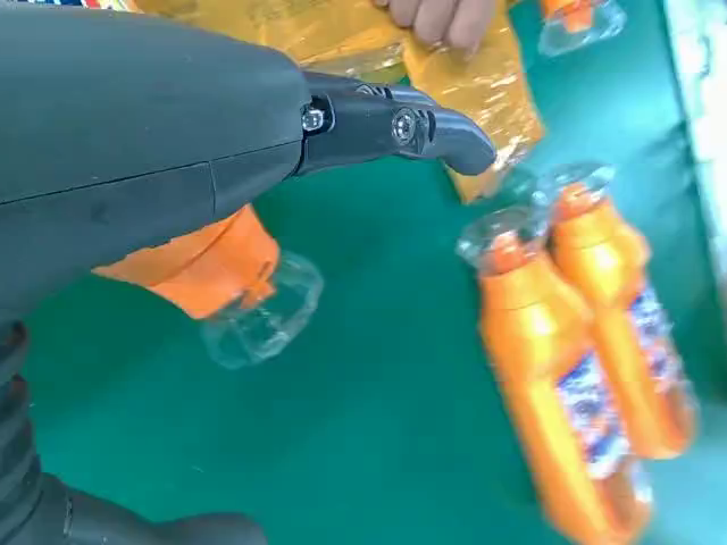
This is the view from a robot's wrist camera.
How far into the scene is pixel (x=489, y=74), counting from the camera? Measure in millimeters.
About 376 mm.
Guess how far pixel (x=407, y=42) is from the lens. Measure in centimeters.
About 33 cm.
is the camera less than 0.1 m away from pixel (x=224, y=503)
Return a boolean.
False
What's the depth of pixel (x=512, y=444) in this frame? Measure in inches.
About 16 in.
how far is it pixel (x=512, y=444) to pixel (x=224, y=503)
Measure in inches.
About 10 in.
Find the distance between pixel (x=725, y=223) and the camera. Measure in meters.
About 0.69 m.
